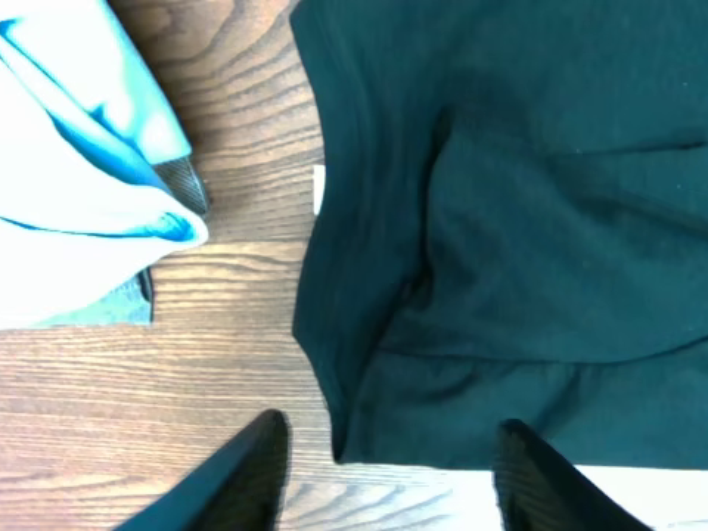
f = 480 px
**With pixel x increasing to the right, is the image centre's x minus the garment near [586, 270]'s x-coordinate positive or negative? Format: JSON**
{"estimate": "negative"}

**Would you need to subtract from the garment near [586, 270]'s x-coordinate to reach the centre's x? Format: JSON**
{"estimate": "yes"}

